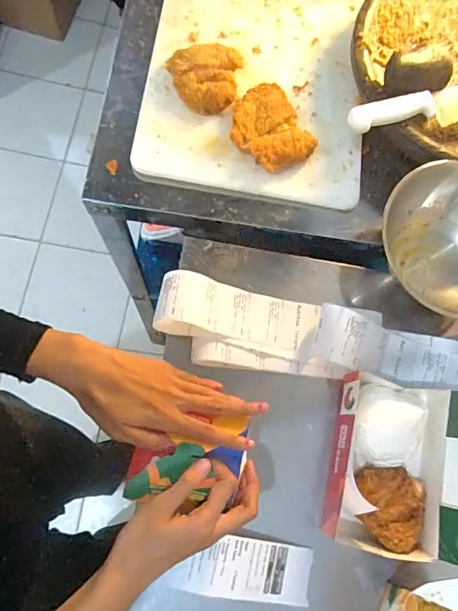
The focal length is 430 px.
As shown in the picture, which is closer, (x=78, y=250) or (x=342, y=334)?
(x=342, y=334)

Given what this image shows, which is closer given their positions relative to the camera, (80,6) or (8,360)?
(8,360)

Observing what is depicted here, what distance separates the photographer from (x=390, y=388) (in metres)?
0.468

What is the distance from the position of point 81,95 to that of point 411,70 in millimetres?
1374

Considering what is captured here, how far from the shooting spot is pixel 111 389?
14.92 inches

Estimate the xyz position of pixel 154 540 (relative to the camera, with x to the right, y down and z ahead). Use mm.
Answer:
(-60, 192, 346)

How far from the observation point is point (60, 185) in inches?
58.43

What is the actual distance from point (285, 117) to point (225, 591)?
21.93 inches

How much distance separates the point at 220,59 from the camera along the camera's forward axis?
571mm

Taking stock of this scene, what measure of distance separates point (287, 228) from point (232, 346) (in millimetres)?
176

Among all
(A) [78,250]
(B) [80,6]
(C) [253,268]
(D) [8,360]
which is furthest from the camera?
(B) [80,6]

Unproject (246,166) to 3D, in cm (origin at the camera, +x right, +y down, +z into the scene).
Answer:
(2.5, -17.9, 56.4)

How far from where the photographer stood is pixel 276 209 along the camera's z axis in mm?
558

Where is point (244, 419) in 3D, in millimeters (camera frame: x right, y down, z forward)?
(16, 112, 411)

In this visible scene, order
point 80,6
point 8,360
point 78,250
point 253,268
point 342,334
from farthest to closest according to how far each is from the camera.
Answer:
point 80,6 > point 78,250 > point 253,268 > point 342,334 > point 8,360

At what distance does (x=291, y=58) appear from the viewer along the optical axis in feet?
2.065

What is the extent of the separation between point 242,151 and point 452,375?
1.271 ft

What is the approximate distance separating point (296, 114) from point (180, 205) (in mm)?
198

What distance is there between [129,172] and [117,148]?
0.114 ft

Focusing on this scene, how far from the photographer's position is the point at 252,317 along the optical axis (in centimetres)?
50.9

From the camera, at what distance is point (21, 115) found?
153.3cm

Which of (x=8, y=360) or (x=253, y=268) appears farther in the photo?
(x=253, y=268)

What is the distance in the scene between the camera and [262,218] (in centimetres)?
55.4
